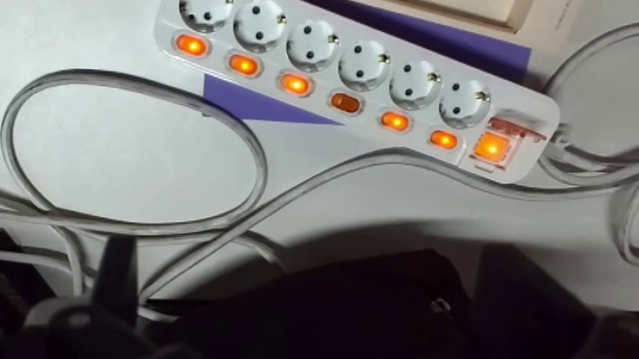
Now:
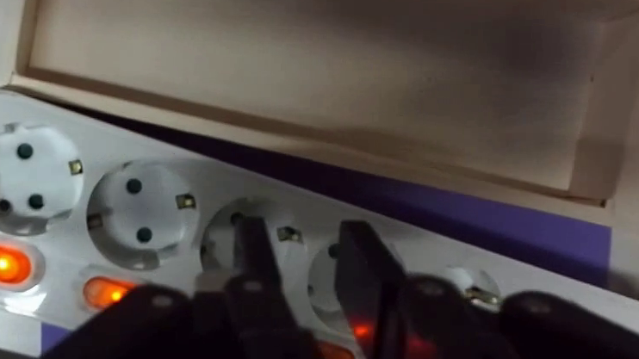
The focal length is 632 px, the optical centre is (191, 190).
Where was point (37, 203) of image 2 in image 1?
[208, 16]
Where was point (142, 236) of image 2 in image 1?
[258, 36]
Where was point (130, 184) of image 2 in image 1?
[254, 9]
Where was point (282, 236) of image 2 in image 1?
[329, 40]
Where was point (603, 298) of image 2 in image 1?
[496, 82]
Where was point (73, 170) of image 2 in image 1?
[227, 1]
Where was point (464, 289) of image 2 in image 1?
[424, 74]
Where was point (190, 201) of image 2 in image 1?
[284, 19]
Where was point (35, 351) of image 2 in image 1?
[200, 92]
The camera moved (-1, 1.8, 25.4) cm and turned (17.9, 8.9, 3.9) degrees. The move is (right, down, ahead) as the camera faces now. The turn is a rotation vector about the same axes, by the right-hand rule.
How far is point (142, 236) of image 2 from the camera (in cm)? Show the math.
Match in image 1: (258, 36)
Lens distortion: small
Without the rotation = (258, 36) rotated by (-17.9, -8.9, -3.9) degrees = (155, 236)
Disparity in x = 155 - 142 = 13 px
Pixels from centre = 155 - 191 = -36 px
Depth = (focal length * move right - pixels from centre * move ahead) / disparity = (632 * (-1) - (-36) * 25.4) / 13 = (-632 - (-914.4)) / 13 = 282.4 / 13 = 21.7 cm
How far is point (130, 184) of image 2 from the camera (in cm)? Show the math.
Match in image 1: (254, 9)
Lens distortion: small
Without the rotation = (254, 9) rotated by (-17.9, -8.9, -3.9) degrees = (149, 211)
Disparity in y = 211 - 184 = 27 px
Pixels from centre = 211 - 190 = 21 px
Depth = (focal length * move down - pixels from centre * move ahead) / disparity = (632 * 1.8 - 21 * 25.4) / 27 = (1137.6 - 533.4) / 27 = 604.2 / 27 = 22.4 cm
